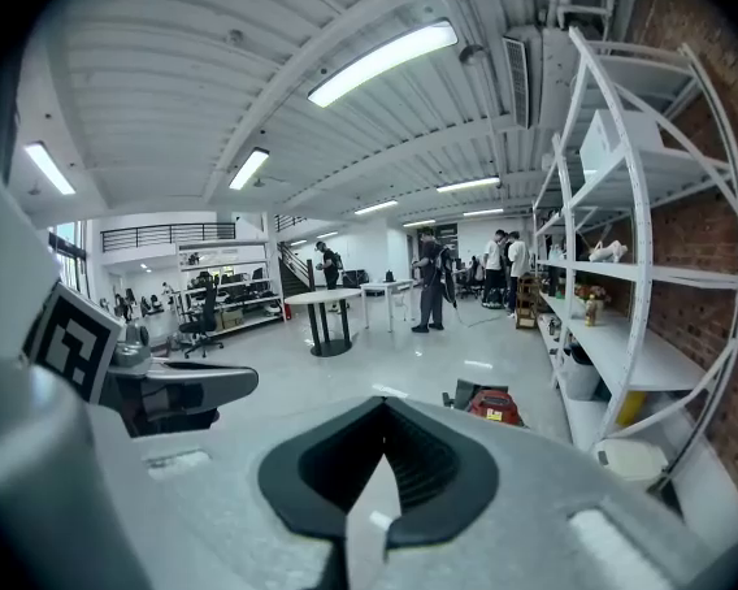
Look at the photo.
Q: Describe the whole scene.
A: A wide, distorted view shows a bright workshop-like room with a pale, shiny floor and long ceiling lights. Several people stand in the background near tables and equipment, and tall shelves line a brick wall on the right. A dark-lined gripper part fills the foreground.
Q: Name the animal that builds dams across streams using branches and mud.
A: The beaver builds dams across streams using branches and mud.
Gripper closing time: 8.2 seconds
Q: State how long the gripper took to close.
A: The gripper took 8.2 seconds to close.
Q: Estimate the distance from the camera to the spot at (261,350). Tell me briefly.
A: Roughly 2.69 m.
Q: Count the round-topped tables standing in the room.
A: Just one
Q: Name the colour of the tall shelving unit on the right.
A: White
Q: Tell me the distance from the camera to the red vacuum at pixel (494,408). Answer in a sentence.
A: The depth is 0.65 m.
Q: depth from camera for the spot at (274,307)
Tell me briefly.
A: Somewhere near 4.26 m.
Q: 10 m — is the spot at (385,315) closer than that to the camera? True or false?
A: True.
